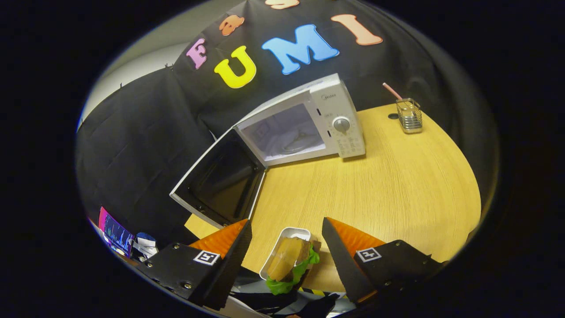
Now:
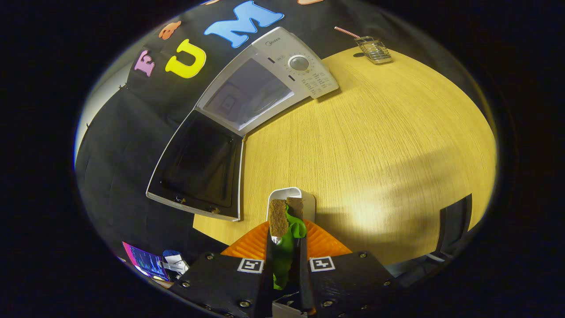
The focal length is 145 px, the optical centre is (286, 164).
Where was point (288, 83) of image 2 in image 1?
[324, 137]
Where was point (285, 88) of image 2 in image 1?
[319, 138]
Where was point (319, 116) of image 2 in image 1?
[340, 176]
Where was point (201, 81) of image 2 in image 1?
[242, 95]
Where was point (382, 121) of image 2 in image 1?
[388, 194]
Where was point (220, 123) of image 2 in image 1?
[251, 149]
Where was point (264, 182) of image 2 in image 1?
[276, 215]
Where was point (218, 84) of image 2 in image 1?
[265, 117]
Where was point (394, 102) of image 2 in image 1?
[406, 178]
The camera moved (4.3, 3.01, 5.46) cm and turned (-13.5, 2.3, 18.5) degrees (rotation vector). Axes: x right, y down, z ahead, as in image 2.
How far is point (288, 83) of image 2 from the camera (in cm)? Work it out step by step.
Match in image 1: (324, 137)
Lens distortion: too large to triangulate
Depth ≈ 29.2 cm
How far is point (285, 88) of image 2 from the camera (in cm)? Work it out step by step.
Match in image 1: (319, 138)
Lens distortion: too large to triangulate
Depth ≈ 34.0 cm
